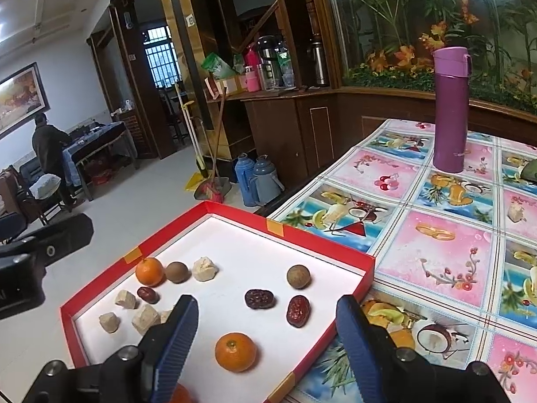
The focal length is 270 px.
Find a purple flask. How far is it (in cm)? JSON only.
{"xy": [452, 62], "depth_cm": 28.0}
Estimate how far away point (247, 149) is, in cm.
221.3
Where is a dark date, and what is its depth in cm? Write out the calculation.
Pixel: (255, 299)
Edge pixels: (244, 299), (274, 299)
Apparent span = 274 - 244 = 30 px
Real span ≈ 2.7 cm
Depth = focal length * real span / apparent span = 270 * 2.7 / 30 = 24.3 cm
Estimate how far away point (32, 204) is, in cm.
250.3
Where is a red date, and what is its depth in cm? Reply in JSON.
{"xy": [299, 307], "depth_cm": 21.8}
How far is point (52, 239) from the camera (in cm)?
10.1
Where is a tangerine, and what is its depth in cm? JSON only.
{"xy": [235, 350], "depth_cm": 18.4}
